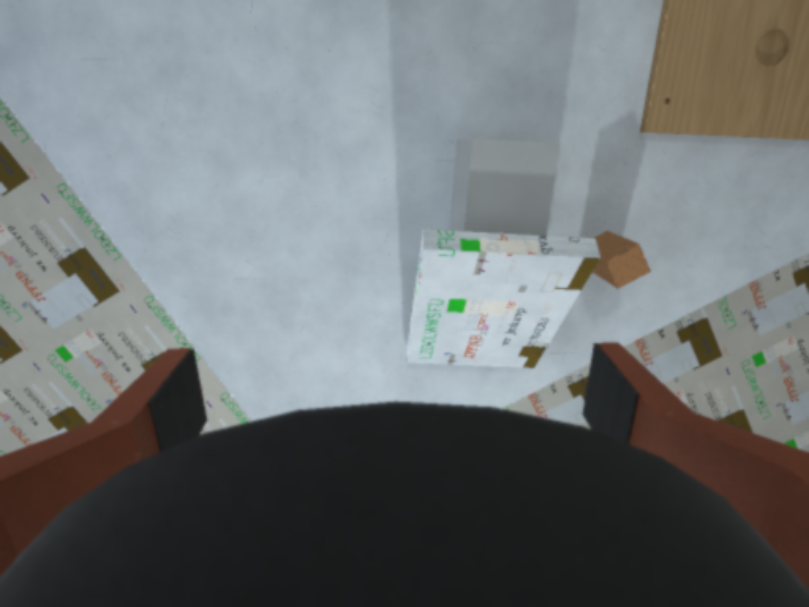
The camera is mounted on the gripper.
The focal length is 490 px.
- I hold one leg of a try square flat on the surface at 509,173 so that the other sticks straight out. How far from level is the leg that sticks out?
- Around 90 degrees.
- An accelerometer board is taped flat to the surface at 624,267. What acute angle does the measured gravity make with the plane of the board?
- Around 90 degrees.
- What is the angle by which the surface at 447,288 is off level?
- Around 37 degrees.
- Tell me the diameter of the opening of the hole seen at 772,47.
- Around 0.028 m.
